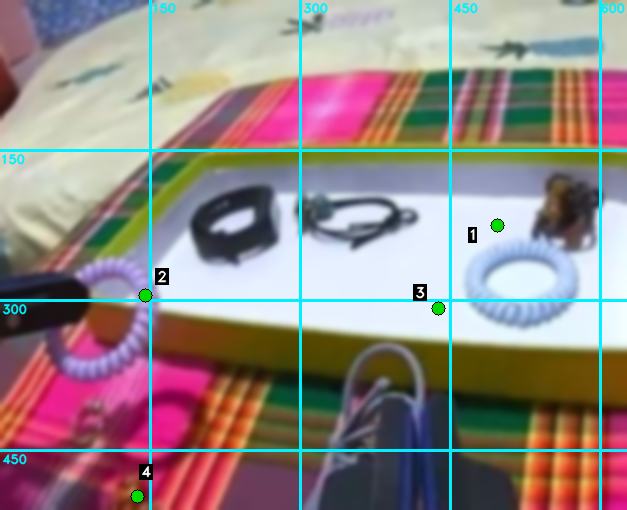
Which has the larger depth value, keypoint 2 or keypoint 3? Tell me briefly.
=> Ranking keypoint 2 and keypoint 3 by depth, the farther comes out as keypoint 3.
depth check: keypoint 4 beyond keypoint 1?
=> no
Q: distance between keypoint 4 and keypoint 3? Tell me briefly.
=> Taking depth into account, keypoint 4 and keypoint 3 are 157 mm apart.
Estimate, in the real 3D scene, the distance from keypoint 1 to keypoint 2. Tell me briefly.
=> Measured in 3D, the distance from keypoint 1 to keypoint 2 is 188 mm.
